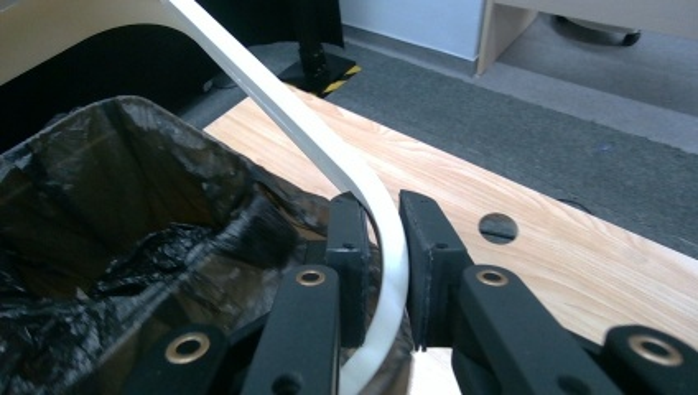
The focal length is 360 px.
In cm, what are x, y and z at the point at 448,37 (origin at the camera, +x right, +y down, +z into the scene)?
(45.4, -72.5, 161.1)

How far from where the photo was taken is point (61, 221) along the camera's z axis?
0.812 feet

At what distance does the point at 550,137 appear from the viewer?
1356mm

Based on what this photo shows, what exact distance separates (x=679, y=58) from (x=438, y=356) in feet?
6.208

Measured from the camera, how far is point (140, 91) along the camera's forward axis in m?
1.615

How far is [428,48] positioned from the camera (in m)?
1.719

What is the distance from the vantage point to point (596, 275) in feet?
1.366

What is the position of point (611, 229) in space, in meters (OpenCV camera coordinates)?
(0.333, 0.041, 0.449)

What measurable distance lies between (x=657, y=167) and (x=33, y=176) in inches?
62.76

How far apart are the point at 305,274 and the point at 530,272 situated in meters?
0.433

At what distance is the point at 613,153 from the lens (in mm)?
1265

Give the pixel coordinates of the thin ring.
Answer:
[272,91]

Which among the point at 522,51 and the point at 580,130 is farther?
the point at 522,51

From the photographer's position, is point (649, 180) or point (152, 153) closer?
point (152, 153)

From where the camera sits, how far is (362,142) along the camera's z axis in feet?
2.007

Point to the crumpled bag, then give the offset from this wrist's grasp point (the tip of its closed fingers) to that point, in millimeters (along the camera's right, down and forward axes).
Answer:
(101,204), offset (-191, -1, 149)

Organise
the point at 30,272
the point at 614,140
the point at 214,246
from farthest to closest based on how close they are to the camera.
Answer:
the point at 614,140, the point at 30,272, the point at 214,246

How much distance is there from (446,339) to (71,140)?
269mm

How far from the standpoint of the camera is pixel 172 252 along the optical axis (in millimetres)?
249
